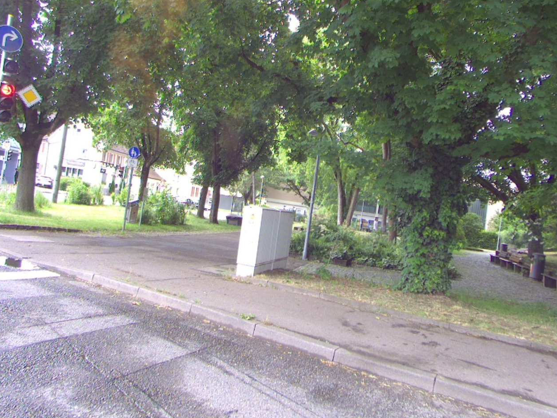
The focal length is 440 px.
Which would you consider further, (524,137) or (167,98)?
(167,98)

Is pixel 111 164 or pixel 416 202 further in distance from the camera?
pixel 111 164

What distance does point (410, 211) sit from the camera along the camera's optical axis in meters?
8.86

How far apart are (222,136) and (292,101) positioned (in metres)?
15.4

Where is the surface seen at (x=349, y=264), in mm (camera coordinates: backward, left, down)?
(-14803, -2402, 1787)

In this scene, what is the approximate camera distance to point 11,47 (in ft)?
34.1

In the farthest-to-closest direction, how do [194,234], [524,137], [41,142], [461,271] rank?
1. [194,234]
2. [461,271]
3. [41,142]
4. [524,137]

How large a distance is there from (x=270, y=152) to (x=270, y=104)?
18611 mm

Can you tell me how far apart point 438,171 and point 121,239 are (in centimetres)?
964

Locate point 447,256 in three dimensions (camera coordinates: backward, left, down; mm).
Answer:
(-8449, -3254, 877)

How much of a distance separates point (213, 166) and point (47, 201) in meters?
9.12

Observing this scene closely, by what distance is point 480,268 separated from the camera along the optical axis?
20747 mm

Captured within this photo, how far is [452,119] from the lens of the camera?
6441 mm

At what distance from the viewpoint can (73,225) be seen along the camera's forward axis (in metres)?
14.5

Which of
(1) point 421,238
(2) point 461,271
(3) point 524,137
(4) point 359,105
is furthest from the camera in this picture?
(2) point 461,271

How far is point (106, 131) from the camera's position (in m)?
28.6

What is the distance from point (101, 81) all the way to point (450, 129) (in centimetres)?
1178

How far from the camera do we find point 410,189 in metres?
7.73

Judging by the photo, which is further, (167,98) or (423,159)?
(167,98)

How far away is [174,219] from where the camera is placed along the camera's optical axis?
21973 mm

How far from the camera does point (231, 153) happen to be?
26239 mm

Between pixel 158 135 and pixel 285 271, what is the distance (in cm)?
2316

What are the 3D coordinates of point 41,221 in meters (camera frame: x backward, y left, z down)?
(-14.16, 7.62, 0.37)
